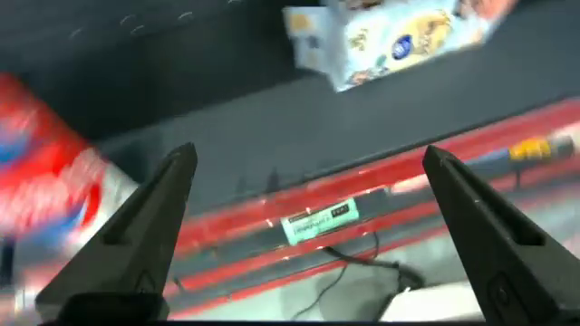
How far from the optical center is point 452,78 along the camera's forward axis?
0.361 metres

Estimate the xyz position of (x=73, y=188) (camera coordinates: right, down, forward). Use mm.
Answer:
(-189, 18, 259)

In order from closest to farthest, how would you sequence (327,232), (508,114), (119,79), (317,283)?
(508,114)
(119,79)
(327,232)
(317,283)

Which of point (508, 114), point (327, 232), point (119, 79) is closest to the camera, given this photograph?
point (508, 114)

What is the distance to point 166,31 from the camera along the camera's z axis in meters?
0.453

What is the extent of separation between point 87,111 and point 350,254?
98.0cm

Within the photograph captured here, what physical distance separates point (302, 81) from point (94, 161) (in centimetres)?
25.1

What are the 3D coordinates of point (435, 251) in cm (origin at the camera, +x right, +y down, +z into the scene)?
(58.3, 33.2, 118.0)

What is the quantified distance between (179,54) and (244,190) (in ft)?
0.784

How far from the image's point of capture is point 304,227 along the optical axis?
27.15 inches

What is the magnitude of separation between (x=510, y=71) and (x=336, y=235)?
0.487 metres

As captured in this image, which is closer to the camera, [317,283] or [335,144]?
[335,144]

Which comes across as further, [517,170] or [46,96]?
[517,170]

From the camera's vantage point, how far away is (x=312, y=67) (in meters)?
0.389

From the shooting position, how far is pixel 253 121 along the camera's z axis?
14.61 inches

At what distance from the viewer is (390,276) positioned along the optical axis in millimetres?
1189

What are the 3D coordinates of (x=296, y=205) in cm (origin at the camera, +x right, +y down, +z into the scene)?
(0.9, 4.2, 33.9)

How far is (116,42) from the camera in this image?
0.449 meters

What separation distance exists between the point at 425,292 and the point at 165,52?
101.1cm

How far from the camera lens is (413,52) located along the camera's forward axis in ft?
1.100

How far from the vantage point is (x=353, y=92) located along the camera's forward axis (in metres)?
0.370

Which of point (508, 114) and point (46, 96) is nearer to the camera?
point (508, 114)

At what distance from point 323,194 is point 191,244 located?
0.164 m
